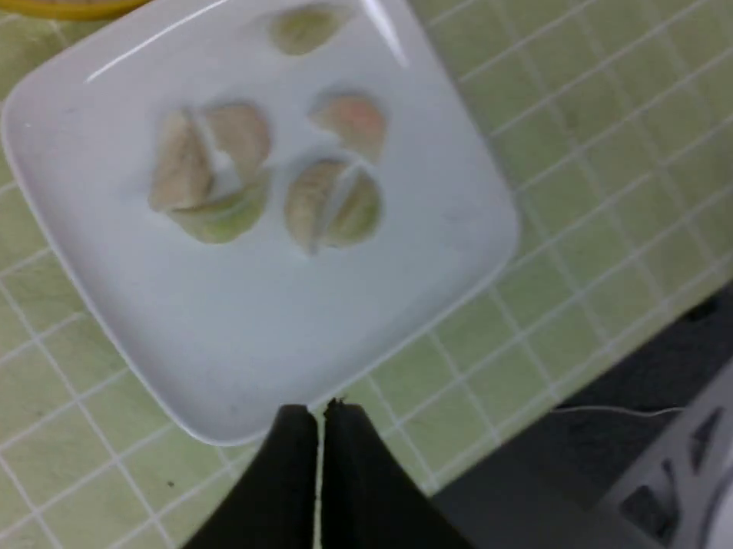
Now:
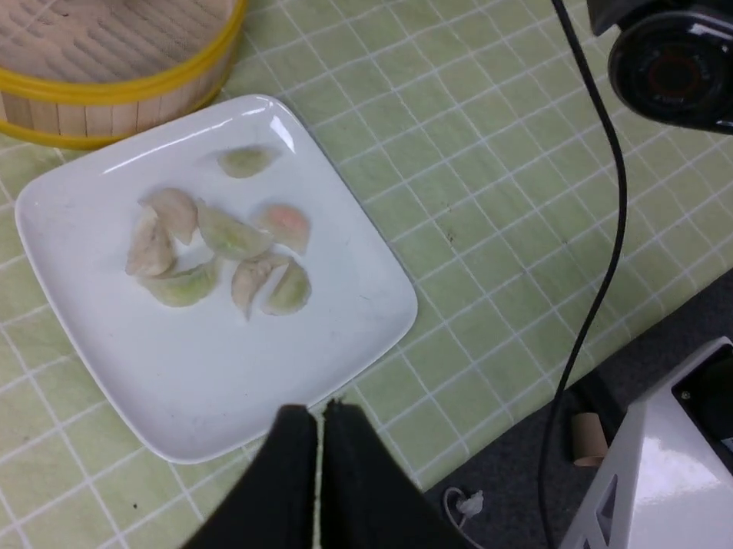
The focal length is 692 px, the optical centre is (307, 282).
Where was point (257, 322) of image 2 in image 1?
[317, 259]
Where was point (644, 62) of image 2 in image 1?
moved
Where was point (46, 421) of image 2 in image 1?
[61, 394]
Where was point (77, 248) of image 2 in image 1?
[81, 169]
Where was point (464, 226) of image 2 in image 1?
[587, 108]
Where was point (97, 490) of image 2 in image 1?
[127, 469]
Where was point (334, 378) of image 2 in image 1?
[409, 326]
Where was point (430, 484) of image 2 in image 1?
[517, 443]
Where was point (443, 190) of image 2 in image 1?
[564, 55]
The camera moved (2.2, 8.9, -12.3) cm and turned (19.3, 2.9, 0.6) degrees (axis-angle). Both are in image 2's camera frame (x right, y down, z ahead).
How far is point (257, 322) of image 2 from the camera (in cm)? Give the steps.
Match in image 1: (317, 259)
Lens distortion: small
With the camera's turn undone = (317, 259) rotated by (-19.3, -2.9, -0.6) degrees = (282, 499)
Shift in y = 499 - 322 = 177 px
Pixels from centre = 499 - 282 = 217 px
Depth = (focal length × move down - pixels from centre × move ahead) / shift = (692 × 8.9 - 217 × (-12.3)) / 177 = (6158.8 - (-2669.1)) / 177 = 8827.9 / 177 = 49.9 cm
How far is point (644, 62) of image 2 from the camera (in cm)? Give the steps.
Match in image 1: it moved, so can't triangulate
Estimated depth ≈ 36.1 cm
